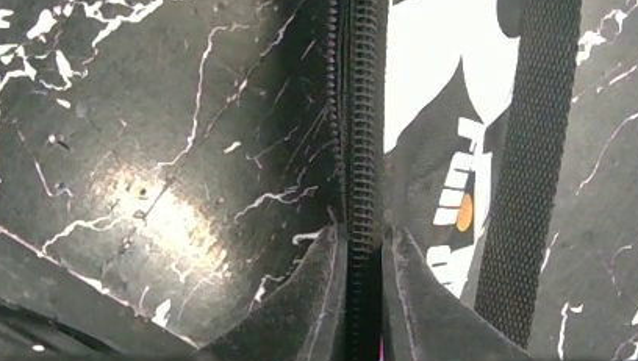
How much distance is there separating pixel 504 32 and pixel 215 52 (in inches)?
6.47

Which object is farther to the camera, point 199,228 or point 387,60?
point 199,228

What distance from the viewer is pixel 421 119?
0.528 ft

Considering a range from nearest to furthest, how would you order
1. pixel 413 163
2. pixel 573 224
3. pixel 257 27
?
1. pixel 413 163
2. pixel 257 27
3. pixel 573 224

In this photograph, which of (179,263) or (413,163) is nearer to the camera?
(413,163)

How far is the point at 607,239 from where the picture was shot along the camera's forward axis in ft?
1.155

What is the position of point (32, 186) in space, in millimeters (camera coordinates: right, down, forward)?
(-130, 3, 319)

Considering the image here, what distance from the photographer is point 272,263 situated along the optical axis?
0.335m

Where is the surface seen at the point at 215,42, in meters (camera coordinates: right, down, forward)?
(-0.048, -0.064, 0.317)

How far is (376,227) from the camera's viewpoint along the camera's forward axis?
13.2cm

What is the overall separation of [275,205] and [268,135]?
0.034 meters

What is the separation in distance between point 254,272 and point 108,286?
6.8 centimetres

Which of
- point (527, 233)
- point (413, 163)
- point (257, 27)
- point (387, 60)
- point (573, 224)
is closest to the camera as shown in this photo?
point (387, 60)

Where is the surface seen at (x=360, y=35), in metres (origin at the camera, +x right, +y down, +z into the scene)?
(0.009, -0.029, 0.135)

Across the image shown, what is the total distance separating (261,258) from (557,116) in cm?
17.6

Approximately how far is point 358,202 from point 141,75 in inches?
8.21

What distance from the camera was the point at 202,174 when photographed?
0.325m

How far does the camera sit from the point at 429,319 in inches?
3.59

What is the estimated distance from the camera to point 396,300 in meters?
0.099

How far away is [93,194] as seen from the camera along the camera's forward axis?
322mm

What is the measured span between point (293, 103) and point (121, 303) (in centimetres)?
12.6

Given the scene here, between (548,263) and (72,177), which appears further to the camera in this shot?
(548,263)

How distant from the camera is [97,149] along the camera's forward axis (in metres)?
0.319
